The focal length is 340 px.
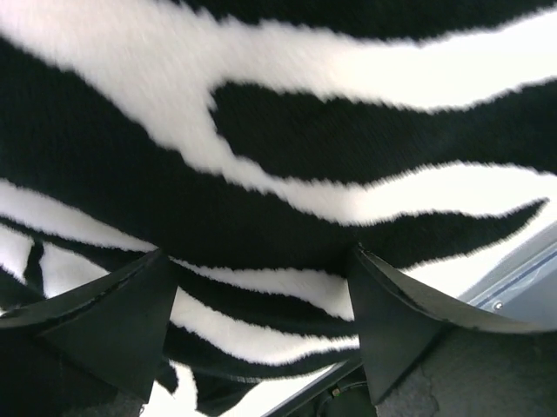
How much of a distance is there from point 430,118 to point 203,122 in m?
0.075

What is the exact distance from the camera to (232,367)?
170 mm

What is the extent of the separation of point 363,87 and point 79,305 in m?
0.097

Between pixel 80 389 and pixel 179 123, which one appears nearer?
pixel 80 389

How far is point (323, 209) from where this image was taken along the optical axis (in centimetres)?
12.2

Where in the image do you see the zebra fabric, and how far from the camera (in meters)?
[278,130], 0.106 meters

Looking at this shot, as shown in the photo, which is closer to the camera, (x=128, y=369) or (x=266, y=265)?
(x=128, y=369)

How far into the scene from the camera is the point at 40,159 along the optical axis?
10.7 centimetres

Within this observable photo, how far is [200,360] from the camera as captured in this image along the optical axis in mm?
166

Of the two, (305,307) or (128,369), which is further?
(305,307)

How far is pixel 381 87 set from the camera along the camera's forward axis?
0.340ft

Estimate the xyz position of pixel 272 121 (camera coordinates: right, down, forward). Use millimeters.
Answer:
(-1, -28, 104)

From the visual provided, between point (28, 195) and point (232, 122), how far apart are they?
7.6 centimetres

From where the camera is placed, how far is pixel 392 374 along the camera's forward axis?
0.298 ft

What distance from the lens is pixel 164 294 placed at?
0.128 metres

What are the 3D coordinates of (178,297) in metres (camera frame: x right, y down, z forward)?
(-0.042, 0.037, 0.147)

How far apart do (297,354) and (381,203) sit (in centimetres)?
8.8

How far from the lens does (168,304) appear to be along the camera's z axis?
0.132m
